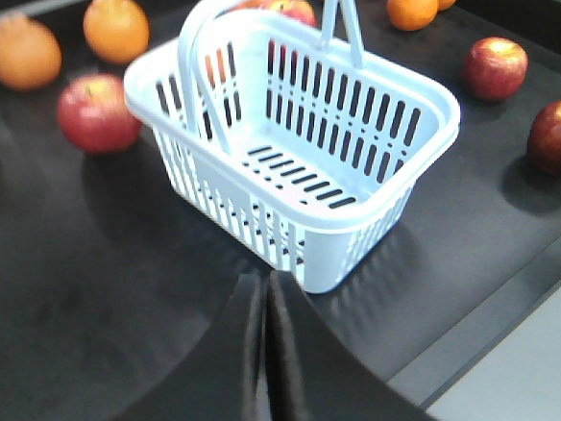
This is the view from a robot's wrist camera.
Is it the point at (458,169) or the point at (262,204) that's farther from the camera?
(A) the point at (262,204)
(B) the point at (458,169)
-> (B)
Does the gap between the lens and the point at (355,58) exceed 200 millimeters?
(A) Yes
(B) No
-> (A)
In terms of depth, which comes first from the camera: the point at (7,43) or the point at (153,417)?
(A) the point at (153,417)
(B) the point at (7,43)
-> (A)
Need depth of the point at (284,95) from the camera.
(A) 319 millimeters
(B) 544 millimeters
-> (B)
